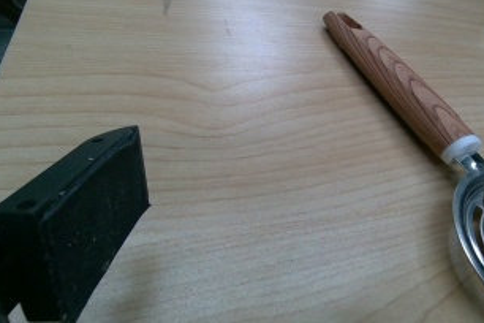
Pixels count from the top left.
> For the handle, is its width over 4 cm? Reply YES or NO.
NO.
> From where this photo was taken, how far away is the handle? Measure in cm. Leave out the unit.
16
